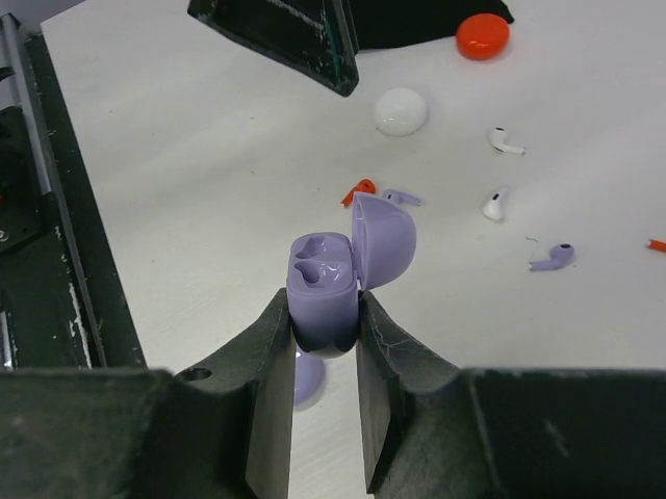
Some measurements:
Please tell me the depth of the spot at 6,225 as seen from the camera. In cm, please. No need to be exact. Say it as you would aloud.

Thirty-nine centimetres.

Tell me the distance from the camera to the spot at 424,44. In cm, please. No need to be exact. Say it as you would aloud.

Forty-one centimetres.

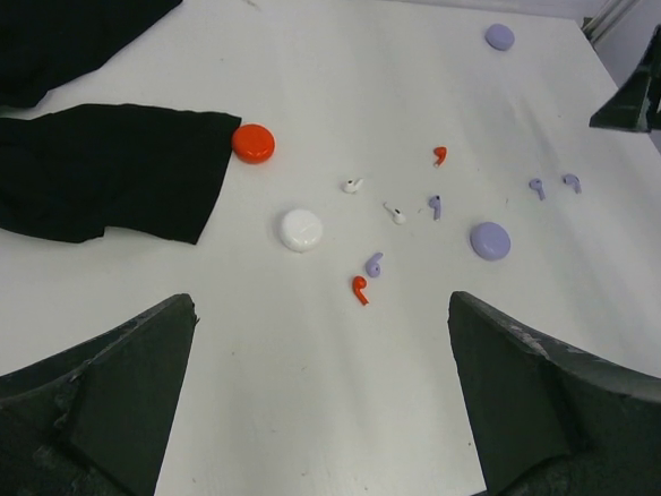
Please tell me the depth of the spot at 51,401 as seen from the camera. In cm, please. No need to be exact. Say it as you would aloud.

Seven centimetres.

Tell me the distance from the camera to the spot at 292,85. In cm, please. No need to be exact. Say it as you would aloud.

Fifty-eight centimetres.

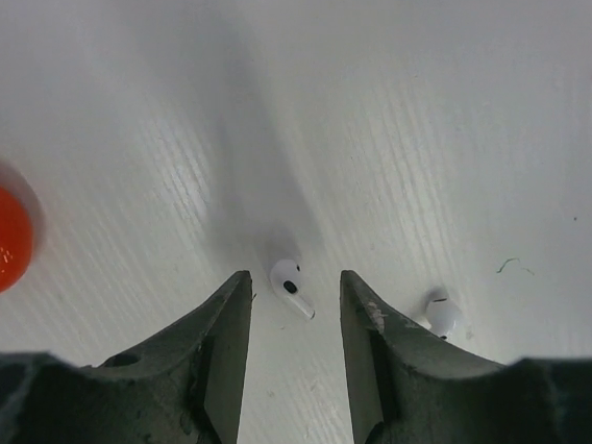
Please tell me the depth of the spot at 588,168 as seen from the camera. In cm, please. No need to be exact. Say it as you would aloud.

Sixteen centimetres.

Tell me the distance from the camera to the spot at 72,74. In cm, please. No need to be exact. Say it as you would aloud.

Fourteen centimetres.

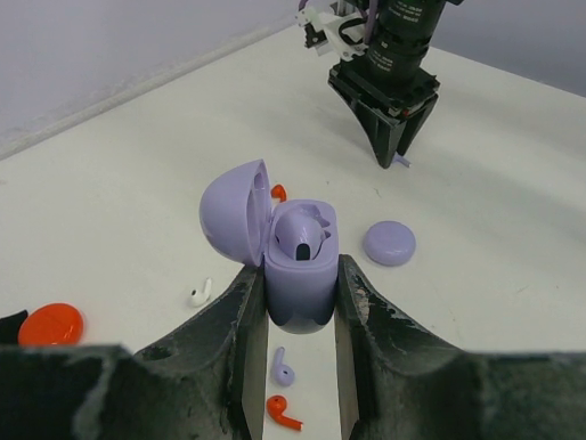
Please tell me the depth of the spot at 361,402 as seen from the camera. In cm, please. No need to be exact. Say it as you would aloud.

Eight centimetres.

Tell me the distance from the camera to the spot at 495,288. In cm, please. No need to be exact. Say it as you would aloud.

Forty centimetres.

